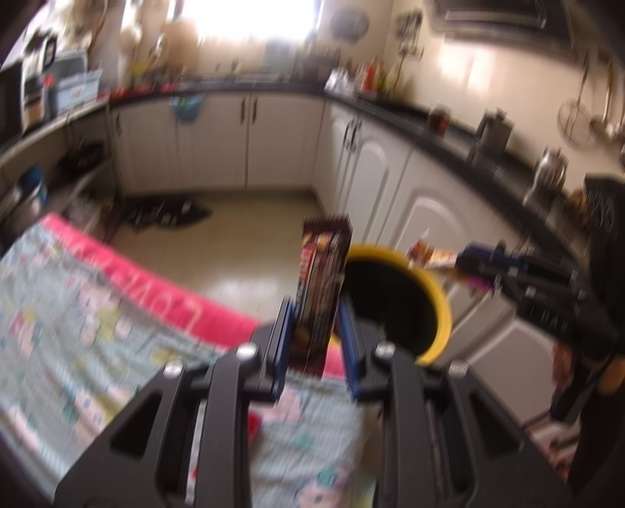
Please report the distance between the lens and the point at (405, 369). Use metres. Approximately 0.065 m
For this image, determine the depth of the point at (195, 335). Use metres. Approximately 0.242 m
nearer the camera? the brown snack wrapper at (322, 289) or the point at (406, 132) The brown snack wrapper at (322, 289)
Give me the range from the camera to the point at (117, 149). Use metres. Approximately 0.986 m
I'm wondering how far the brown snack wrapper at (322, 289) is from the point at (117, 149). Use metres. Approximately 1.582 m
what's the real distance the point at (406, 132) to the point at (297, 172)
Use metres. Approximately 0.978 m
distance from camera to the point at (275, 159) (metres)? Approximately 1.350 m
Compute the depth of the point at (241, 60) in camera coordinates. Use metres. Approximately 1.264 m
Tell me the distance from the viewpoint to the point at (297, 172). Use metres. Approximately 1.440 m
